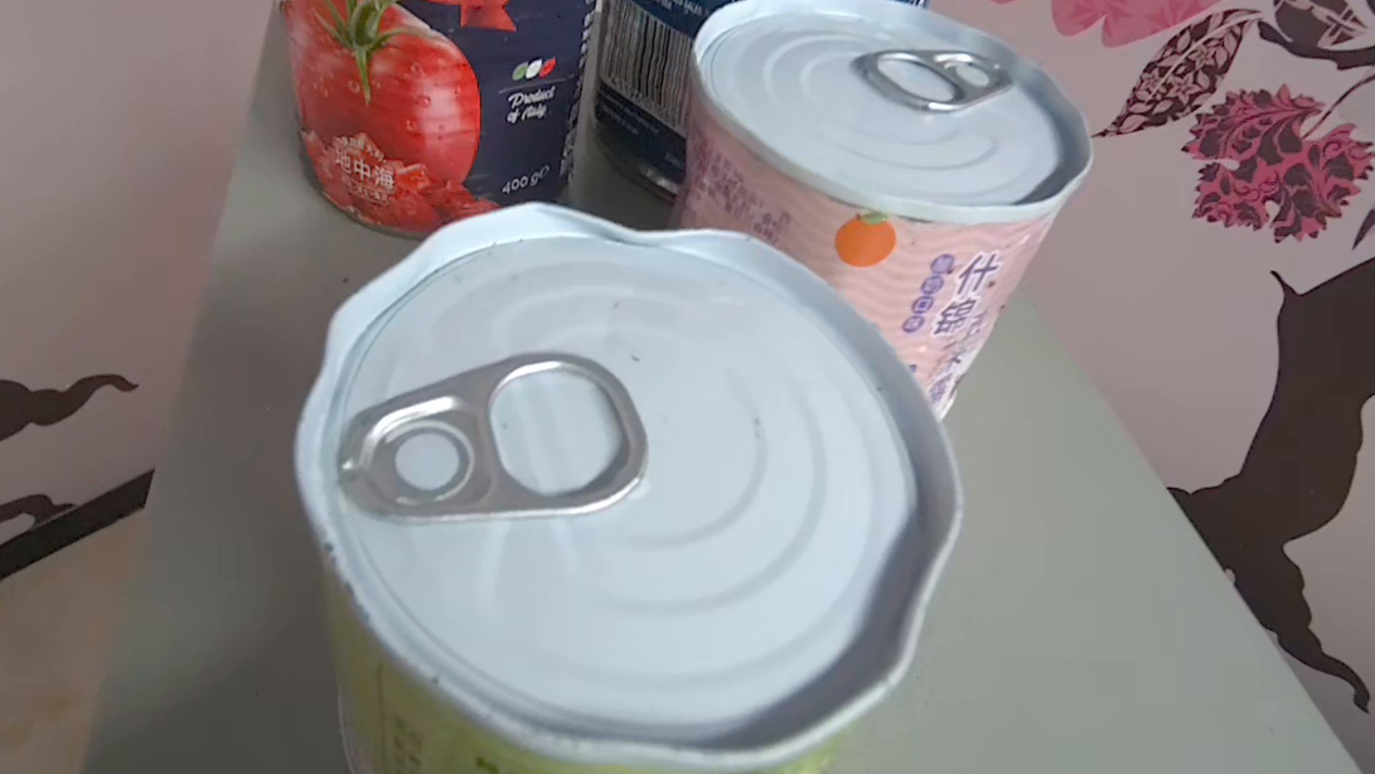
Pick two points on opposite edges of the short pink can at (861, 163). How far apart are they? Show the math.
Physical size ≈ 6.8 cm
Opposite edges: (693, 64), (1029, 262)
Apparent size = √((1029 − 693)² + (262 − 64)²) = 390 px
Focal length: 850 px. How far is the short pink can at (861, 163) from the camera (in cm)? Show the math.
Distance = focal length × physical size ÷ apparent size = 850 × 6.8 ÷ 390 = 14.8 cm
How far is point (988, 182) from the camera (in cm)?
14.6
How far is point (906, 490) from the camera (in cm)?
9.6
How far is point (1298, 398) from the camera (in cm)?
51.4
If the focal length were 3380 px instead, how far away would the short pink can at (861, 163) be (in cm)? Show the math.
Distance = focal length × physical size ÷ apparent size = 3380 × 6.8 ÷ 390 = 58.9 cm
